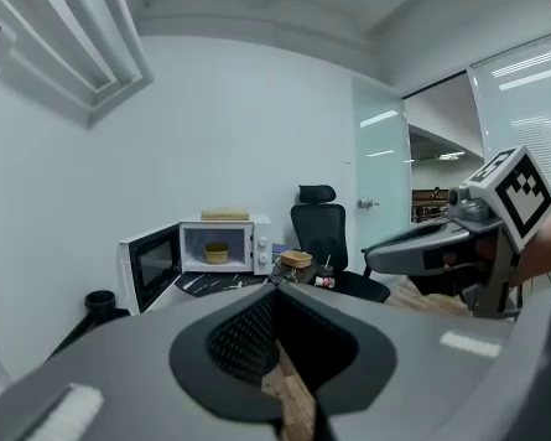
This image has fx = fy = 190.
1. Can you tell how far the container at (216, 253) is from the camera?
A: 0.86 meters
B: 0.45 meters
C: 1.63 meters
A
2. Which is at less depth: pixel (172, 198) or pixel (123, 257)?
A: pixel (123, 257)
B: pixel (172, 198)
A
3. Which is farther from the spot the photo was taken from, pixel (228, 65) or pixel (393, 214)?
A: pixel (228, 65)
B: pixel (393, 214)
B
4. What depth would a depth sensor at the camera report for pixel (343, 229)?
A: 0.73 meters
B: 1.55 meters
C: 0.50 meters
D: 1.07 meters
B
